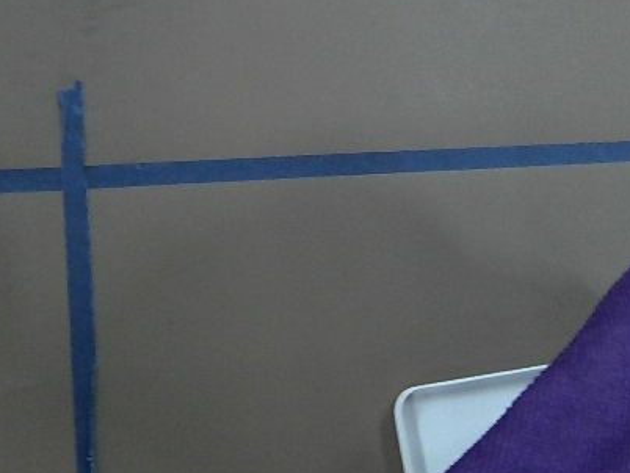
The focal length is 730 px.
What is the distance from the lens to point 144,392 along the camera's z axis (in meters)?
0.286

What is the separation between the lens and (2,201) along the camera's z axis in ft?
0.950

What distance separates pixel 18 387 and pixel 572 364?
201 mm

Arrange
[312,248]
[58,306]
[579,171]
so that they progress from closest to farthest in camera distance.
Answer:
[58,306], [312,248], [579,171]

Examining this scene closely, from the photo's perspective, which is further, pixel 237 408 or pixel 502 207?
pixel 502 207

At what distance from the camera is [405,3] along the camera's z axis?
337 mm

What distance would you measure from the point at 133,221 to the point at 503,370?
0.549 feet

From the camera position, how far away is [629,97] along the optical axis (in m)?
0.347

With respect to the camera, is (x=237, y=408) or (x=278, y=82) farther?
(x=278, y=82)

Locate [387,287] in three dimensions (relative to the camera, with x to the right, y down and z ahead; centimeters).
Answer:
(3.1, 2.2, 31.1)

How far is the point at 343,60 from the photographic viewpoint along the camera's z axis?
0.326m

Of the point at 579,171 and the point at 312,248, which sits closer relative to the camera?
the point at 312,248

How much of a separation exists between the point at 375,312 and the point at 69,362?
12.5 cm

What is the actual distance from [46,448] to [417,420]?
0.147 meters

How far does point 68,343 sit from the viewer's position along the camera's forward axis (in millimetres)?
284

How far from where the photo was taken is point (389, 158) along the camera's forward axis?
1.055ft

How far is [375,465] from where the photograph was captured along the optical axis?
29.6 centimetres

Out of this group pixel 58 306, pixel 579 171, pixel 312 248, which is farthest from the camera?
pixel 579 171

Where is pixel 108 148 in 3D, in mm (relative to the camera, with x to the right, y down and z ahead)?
(-86, -37, 301)

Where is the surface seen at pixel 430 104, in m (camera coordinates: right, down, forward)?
(0.052, -0.060, 0.330)

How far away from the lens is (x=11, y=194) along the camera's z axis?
0.954 ft

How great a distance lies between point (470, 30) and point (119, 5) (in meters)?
0.159

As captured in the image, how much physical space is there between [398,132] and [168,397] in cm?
15.0
